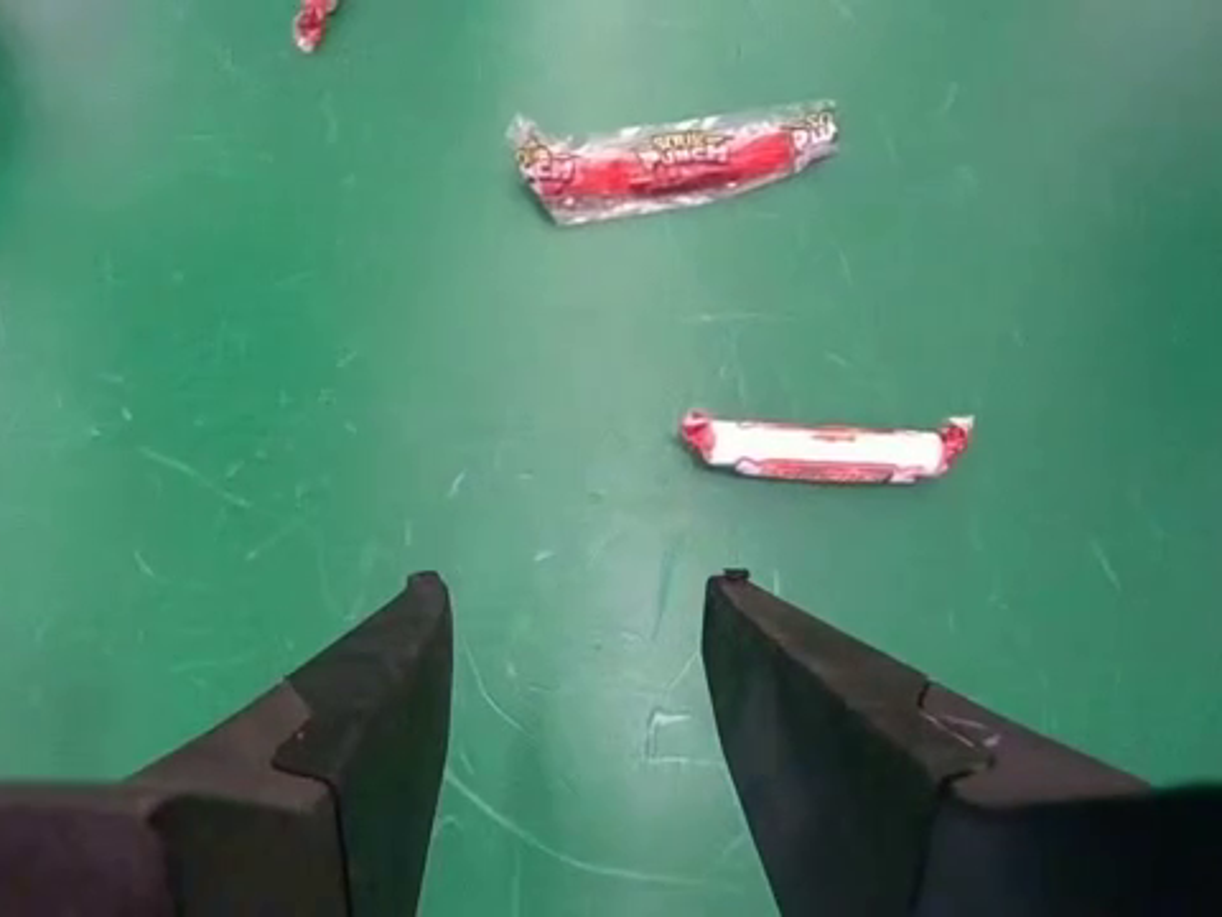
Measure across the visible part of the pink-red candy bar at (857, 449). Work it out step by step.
Real span ≈ 7.4 cm
Edge pixels: (688, 445), (960, 452)
Span in the image = √((960 - 688)² + (452 - 445)²) = 272 px
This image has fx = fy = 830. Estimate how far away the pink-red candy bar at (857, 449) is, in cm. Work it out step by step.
Depth = focal length · real span / span in the image = 830 · 7.4 / 272 = 22.6 cm
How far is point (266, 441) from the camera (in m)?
0.232
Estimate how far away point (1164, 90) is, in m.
0.273
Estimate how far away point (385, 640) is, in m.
0.085
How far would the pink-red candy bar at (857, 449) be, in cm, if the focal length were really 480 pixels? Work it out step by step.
Depth = focal length · real span / span in the image = 480 · 7.4 / 272 = 13.1 cm
